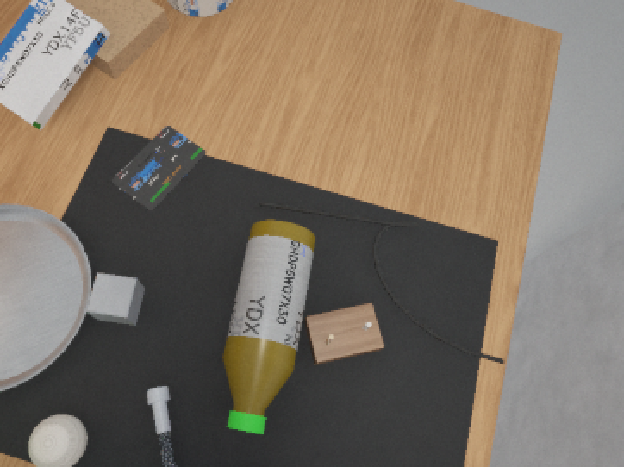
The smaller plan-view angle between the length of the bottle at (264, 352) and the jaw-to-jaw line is 80°.
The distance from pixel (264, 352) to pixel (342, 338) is 8.3 cm.
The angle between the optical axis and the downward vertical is 23°.
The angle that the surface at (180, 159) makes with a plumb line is 90°.
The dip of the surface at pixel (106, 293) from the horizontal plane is 0°.
